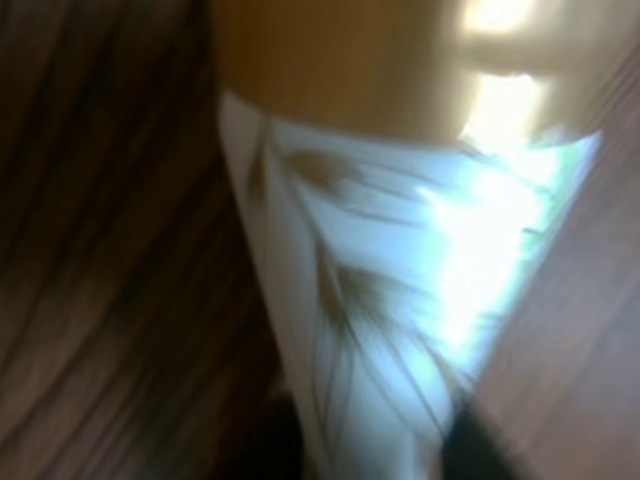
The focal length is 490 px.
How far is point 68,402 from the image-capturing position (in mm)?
126

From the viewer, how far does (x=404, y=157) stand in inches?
5.04

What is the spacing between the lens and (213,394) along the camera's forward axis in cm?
14.1

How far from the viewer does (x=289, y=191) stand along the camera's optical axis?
0.112 metres

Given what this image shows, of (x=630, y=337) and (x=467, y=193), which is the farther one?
(x=630, y=337)

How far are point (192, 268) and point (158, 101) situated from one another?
0.040 m

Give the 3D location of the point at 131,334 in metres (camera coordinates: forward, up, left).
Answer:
(0.124, -0.023, 0.046)

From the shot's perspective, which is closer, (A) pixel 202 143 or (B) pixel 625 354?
(A) pixel 202 143

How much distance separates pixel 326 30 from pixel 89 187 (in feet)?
0.197

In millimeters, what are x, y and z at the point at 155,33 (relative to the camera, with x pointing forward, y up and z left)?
(98, 40, 32)

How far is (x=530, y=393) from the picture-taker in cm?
19.9

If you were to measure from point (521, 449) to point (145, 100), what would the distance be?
0.211 meters

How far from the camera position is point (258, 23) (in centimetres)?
10.2

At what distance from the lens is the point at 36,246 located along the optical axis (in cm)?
10.8

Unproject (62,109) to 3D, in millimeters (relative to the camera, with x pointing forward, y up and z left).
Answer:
(99, 25, 49)

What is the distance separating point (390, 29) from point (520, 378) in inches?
5.78

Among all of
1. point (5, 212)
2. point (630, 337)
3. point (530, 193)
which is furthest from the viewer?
point (630, 337)

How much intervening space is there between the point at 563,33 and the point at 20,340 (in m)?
0.158

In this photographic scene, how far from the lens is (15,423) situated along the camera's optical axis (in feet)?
0.405

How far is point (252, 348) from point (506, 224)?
8.8 cm

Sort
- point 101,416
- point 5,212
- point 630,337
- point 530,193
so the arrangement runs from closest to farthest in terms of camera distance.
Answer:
point 5,212
point 101,416
point 530,193
point 630,337

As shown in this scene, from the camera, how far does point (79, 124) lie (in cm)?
10.1

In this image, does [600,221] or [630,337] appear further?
[630,337]
